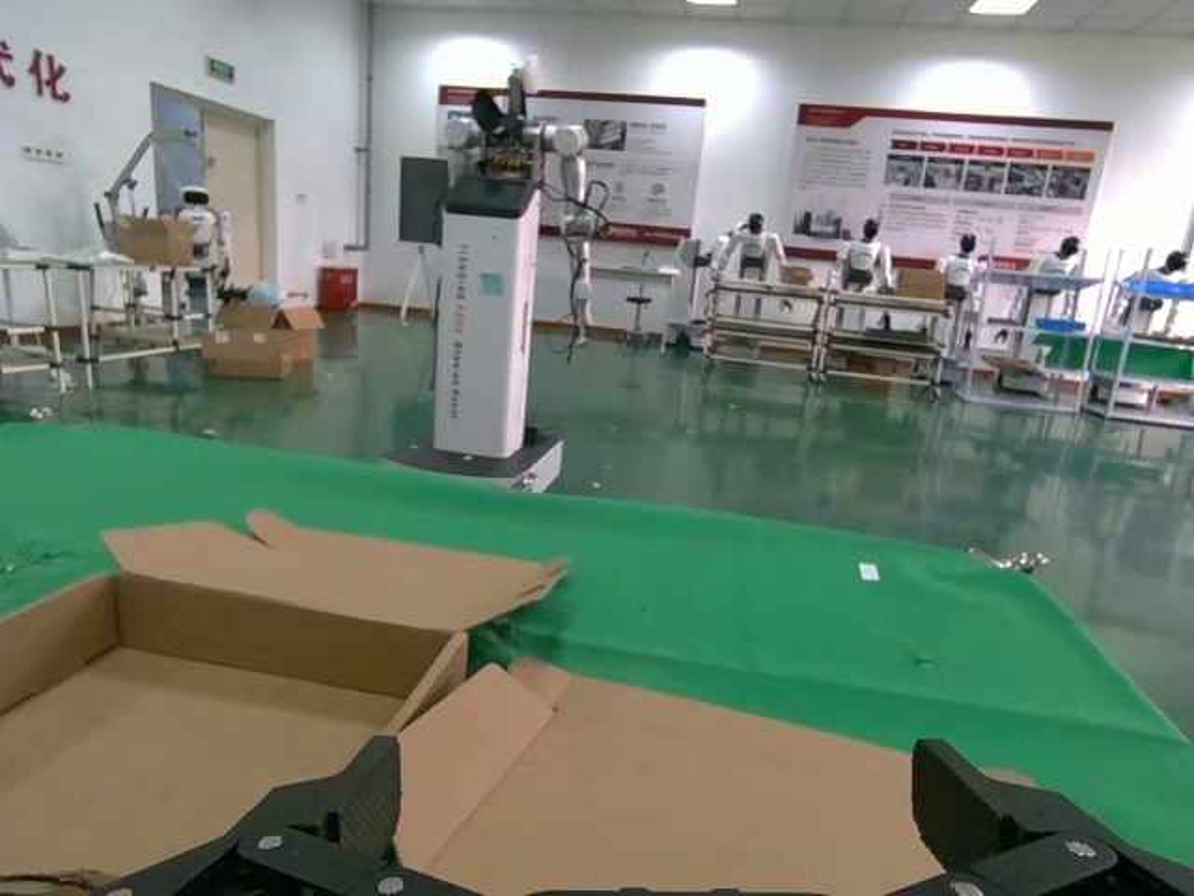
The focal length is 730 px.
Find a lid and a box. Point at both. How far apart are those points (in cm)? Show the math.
Lid: at (416, 587), depth: about 56.8 cm
Box: at (152, 241), depth: about 477.6 cm
Offset across the image: about 319.1 cm
Depth offset = 477.6 - 56.8 = 420.8 cm
Straight-line distance = sqrt(offset across the image^2 + depth offset^2) = sqrt(319.1^2 + 420.8^2) = 528.1 cm
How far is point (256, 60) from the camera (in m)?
5.87
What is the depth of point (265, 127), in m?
6.12
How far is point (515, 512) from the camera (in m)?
0.78
